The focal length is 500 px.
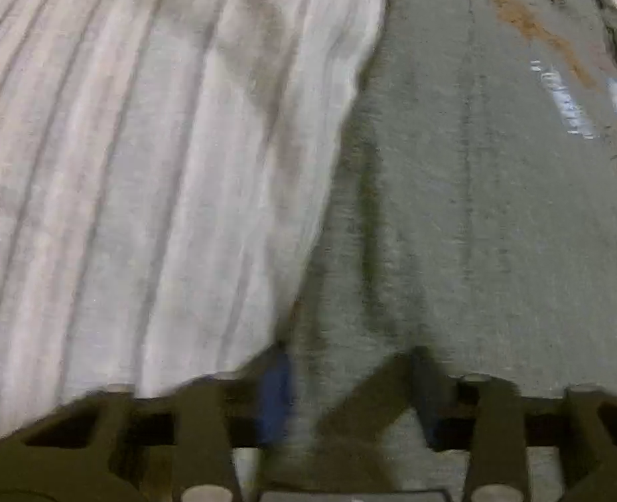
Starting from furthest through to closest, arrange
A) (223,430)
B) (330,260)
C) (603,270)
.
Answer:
1. (603,270)
2. (330,260)
3. (223,430)

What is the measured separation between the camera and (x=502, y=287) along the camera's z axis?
0.576ft

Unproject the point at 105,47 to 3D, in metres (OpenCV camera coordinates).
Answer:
(-0.053, -0.051, 0.111)

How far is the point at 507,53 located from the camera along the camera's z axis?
22.8 centimetres

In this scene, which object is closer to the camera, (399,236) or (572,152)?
(399,236)

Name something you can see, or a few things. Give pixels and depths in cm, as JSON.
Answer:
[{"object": "grey T-shirt", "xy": [502, 183], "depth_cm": 19.2}, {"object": "pale striped bedspread", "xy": [64, 91], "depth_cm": 10.3}]

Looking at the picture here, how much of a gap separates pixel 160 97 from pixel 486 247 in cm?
12.6

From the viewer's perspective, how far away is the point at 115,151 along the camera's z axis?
108 millimetres

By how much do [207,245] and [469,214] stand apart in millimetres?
102

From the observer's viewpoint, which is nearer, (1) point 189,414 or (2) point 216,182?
(1) point 189,414

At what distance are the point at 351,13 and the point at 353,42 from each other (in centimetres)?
1.3

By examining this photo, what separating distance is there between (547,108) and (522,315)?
0.417ft

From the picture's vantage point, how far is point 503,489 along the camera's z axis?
59mm

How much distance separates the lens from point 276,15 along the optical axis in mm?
144

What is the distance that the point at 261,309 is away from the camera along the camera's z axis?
12.8 cm

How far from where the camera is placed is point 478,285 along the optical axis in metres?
0.168

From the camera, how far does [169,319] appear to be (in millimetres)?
112

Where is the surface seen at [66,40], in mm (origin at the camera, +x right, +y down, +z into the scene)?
(-62, -52, 105)
